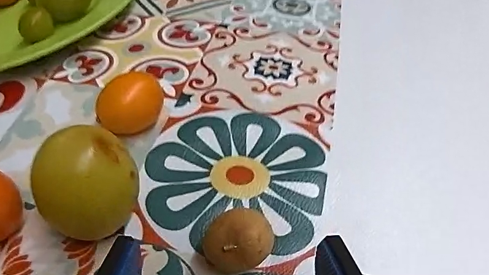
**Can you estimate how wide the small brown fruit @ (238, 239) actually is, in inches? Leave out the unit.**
1

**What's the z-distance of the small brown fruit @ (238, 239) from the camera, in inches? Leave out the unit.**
5

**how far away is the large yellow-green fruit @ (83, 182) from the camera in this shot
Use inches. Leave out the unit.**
5

